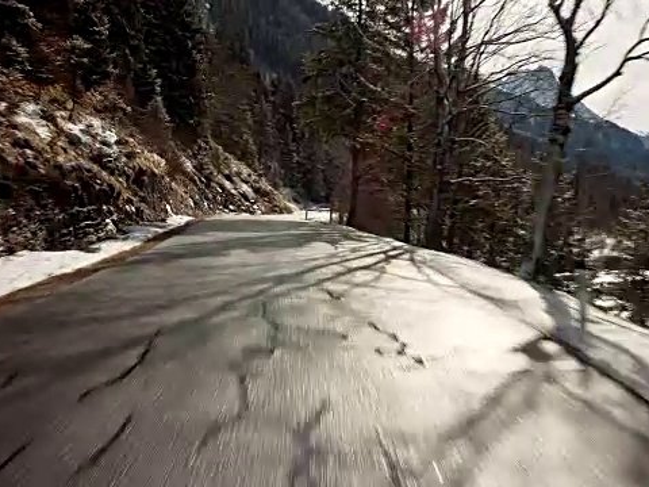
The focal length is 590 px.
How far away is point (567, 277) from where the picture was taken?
95.0 feet

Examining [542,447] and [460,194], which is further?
[460,194]

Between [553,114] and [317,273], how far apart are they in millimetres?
6701

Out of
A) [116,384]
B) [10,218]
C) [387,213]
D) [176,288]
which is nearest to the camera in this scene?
[116,384]

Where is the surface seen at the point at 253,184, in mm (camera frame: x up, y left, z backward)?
(5065, 6120, -50845)

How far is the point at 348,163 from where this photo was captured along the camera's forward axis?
3487 cm

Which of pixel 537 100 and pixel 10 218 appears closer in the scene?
pixel 10 218

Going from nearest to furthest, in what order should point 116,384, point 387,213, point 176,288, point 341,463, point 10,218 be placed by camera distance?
1. point 341,463
2. point 116,384
3. point 176,288
4. point 10,218
5. point 387,213

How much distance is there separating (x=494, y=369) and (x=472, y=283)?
493cm

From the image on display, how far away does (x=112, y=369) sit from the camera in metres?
4.73

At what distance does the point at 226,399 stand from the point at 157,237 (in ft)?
42.3

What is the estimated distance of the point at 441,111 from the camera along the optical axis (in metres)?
19.5

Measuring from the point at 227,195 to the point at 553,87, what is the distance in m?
29.6

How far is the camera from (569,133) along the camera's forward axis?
1282 centimetres

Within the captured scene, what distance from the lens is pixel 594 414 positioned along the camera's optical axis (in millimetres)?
4191

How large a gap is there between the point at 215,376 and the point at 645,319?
2093 centimetres

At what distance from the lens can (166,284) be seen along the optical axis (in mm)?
8667

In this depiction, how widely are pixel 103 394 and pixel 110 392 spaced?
0.05 meters

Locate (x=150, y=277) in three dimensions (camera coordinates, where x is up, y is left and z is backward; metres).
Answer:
(-0.54, 2.74, -9.29)

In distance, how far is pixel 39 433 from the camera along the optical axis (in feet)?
11.4

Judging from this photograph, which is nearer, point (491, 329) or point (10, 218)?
point (491, 329)

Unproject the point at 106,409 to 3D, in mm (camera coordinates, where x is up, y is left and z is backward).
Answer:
(-1096, 1446, -3893)

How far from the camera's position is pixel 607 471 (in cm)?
329
